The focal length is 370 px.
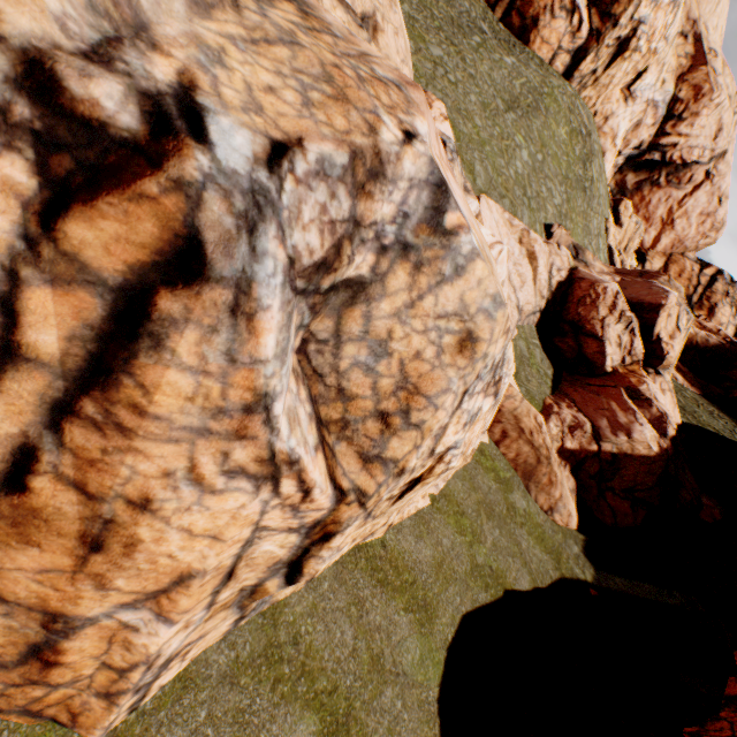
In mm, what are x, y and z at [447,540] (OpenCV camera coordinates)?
(2383, 5201, 11133)

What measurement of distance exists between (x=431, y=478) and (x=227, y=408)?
17.1ft

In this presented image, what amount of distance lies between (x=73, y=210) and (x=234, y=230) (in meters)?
1.29

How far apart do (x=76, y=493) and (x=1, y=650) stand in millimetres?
2849

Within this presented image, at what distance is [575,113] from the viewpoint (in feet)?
114

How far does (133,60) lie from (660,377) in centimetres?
2998

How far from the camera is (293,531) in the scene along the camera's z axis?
217 inches

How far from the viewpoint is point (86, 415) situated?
143 inches

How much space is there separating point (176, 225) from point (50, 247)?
1.14 m

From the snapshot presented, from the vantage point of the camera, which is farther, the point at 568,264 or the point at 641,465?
the point at 568,264

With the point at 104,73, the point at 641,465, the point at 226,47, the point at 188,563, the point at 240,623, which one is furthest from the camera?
the point at 641,465

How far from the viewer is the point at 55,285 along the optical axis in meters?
3.26

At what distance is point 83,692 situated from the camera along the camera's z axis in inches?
211

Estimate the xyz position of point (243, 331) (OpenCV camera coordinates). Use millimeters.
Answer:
(-1209, -362, 3566)

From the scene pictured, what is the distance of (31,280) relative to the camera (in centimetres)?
320

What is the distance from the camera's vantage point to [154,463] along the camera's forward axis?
391cm

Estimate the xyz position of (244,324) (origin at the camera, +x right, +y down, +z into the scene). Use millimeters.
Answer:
(-1195, -428, 3559)

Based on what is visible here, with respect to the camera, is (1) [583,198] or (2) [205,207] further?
(1) [583,198]

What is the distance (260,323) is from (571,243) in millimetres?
29887

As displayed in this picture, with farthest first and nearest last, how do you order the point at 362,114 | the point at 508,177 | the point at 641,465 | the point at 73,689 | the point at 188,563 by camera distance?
the point at 508,177 → the point at 641,465 → the point at 73,689 → the point at 188,563 → the point at 362,114

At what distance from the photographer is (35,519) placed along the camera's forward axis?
3.92m

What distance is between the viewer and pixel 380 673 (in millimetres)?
8312

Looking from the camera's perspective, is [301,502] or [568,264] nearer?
[301,502]
